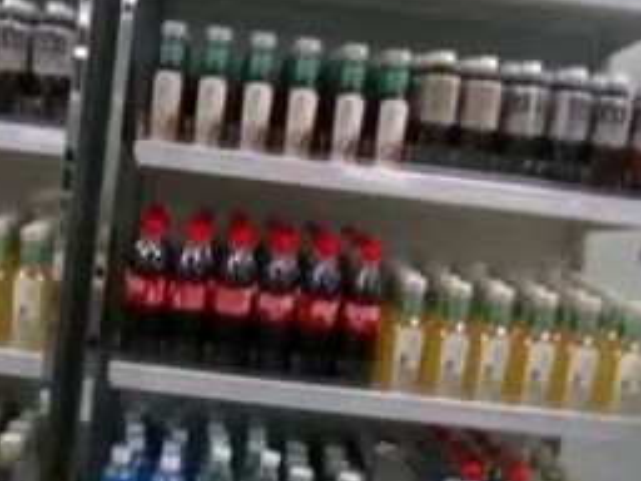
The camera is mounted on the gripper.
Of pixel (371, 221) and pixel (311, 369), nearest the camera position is pixel (311, 369).
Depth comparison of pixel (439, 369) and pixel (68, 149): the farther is pixel (439, 369).
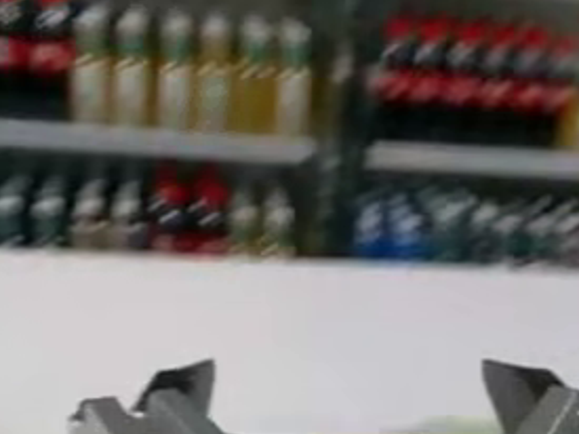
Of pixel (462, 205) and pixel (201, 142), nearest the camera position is pixel (201, 142).
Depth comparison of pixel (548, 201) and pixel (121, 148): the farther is pixel (548, 201).
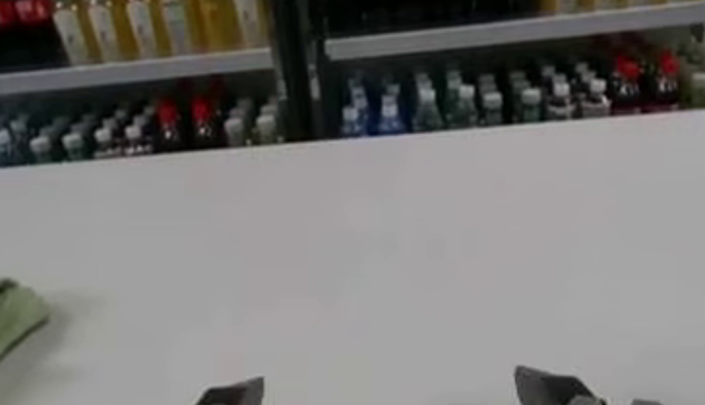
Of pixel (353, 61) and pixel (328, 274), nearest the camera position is pixel (328, 274).
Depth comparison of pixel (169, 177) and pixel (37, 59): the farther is pixel (37, 59).
